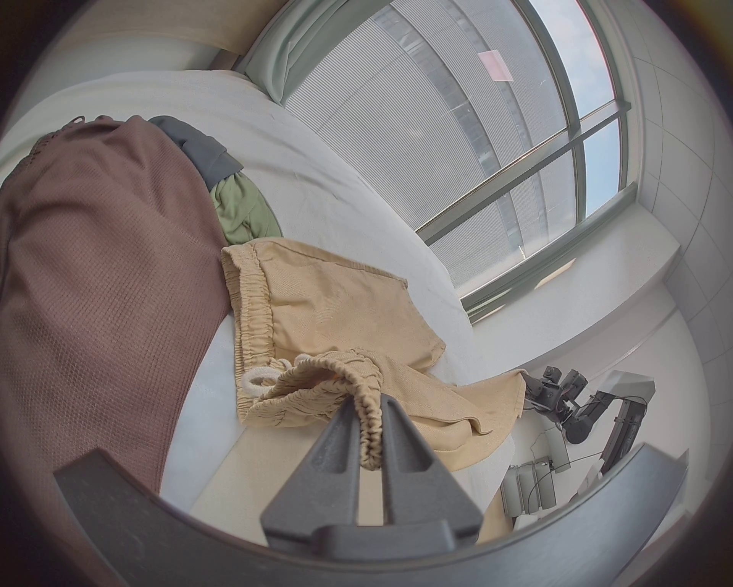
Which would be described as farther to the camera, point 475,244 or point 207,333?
point 475,244

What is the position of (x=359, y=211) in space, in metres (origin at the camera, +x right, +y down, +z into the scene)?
(-0.025, -0.274, 0.623)

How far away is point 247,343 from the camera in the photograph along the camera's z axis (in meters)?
0.15

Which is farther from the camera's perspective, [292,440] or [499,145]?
[499,145]

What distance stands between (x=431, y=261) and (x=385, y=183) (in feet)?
1.94

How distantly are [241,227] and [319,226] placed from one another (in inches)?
7.75

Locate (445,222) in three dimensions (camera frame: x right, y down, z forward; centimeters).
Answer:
(60.0, -54.3, 139.0)

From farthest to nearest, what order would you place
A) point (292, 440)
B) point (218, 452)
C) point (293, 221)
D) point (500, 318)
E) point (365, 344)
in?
point (500, 318) > point (293, 221) > point (365, 344) > point (292, 440) > point (218, 452)

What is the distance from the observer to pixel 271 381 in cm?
13.1

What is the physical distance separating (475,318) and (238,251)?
90.43 inches

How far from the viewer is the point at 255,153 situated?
1.034ft

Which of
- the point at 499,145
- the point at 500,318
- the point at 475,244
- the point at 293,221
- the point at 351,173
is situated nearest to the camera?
the point at 293,221

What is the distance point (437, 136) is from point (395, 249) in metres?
0.91

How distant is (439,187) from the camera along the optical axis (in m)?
1.25

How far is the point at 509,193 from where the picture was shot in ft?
3.98

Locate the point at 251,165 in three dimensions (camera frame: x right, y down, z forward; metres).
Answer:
(-0.211, -0.235, 0.289)

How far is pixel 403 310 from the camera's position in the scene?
1.506ft

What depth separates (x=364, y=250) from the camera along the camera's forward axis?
48.0 cm

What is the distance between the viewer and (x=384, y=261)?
0.55m

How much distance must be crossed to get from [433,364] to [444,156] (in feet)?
4.25

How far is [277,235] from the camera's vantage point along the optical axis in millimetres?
238

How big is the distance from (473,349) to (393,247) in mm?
693

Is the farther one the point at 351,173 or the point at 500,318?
the point at 500,318
